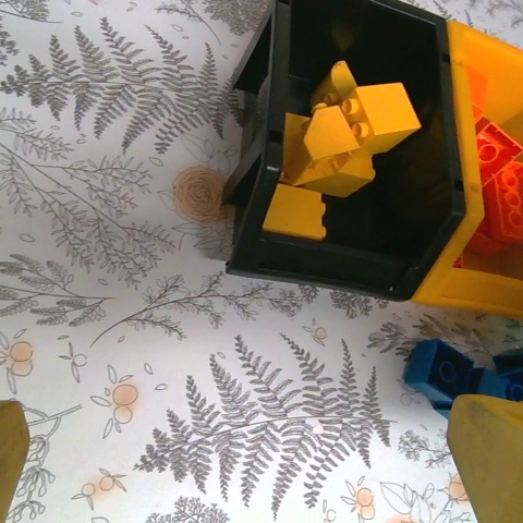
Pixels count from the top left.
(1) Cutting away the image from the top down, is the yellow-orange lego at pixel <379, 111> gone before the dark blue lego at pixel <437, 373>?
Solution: Yes.
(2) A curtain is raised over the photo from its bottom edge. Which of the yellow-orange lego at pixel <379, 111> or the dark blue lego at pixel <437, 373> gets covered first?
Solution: The dark blue lego.
